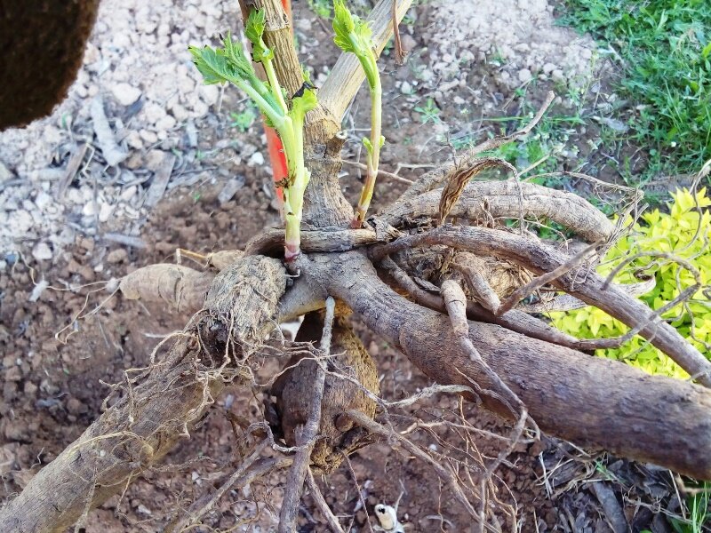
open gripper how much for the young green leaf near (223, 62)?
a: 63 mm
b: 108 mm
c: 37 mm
c
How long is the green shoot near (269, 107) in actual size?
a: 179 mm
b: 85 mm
a
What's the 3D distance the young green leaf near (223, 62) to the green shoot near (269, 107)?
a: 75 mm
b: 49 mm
b
